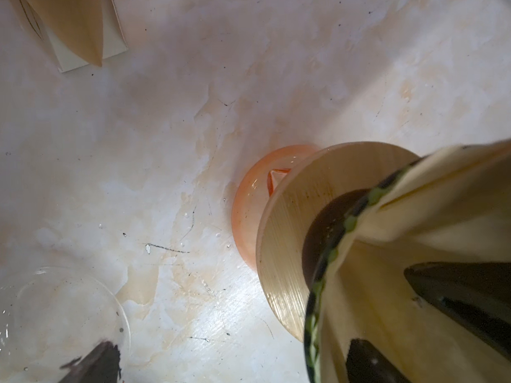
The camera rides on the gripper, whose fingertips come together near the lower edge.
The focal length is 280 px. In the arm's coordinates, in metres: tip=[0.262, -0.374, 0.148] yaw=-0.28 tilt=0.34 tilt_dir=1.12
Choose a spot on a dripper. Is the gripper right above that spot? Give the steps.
Dripper: at (284, 240)
Where the gripper would land: (216, 243)
Gap right in the picture ~ 0.029 m
Gap up in the picture ~ 0.029 m
Picture right, in the arm's axes = (cos(yaw), sin(yaw)) = (cos(-0.28), sin(-0.28)) = (0.961, -0.276)
Picture up, in the arm's axes = (-sin(yaw), cos(yaw)) = (0.276, 0.961)
Move = gap right * picture right + gap up * picture up = 0.029 * (0.961, -0.276) + 0.029 * (0.276, 0.961) = (0.036, 0.020) m
Goal = tip + move = (0.262, -0.374) + (0.036, 0.020) = (0.298, -0.354) m
Length of the move = sqrt(0.036**2 + 0.020**2) = 0.041 m
Lined up (within 0.02 m)? 0.041 >= 0.02, so no
